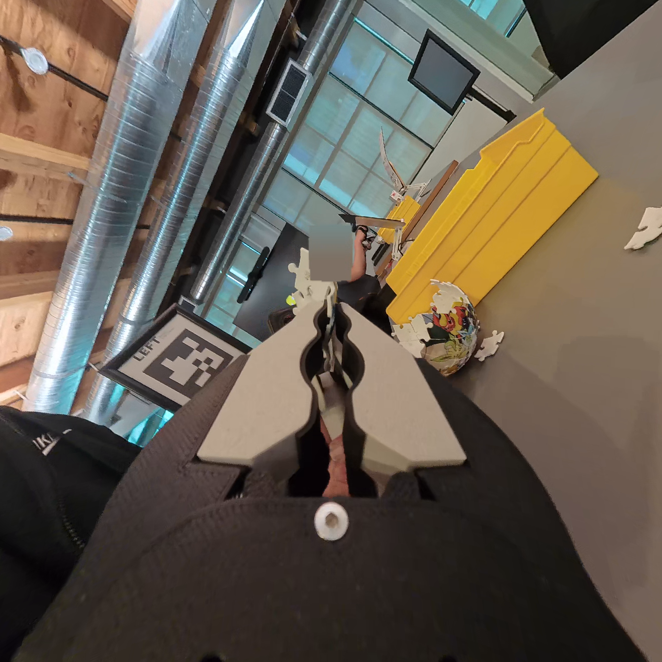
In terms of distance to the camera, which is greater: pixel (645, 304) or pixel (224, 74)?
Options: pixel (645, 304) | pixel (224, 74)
pixel (224, 74)

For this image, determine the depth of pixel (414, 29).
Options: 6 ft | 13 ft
13 ft

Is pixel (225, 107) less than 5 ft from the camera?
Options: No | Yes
No

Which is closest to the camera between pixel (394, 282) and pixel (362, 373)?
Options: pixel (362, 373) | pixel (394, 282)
pixel (362, 373)

